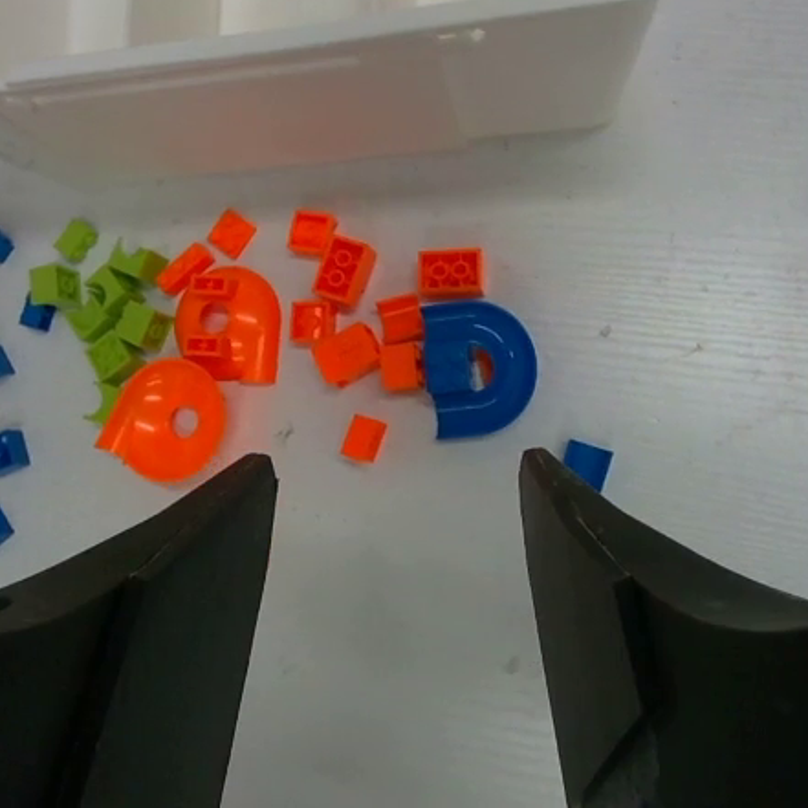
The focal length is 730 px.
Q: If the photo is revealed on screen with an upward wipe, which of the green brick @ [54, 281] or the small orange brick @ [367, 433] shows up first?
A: the small orange brick
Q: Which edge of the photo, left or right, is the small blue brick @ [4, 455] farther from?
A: right
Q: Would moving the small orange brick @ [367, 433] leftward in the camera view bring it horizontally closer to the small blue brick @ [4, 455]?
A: yes
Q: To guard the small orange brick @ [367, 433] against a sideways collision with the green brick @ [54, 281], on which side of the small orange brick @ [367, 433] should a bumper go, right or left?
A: left
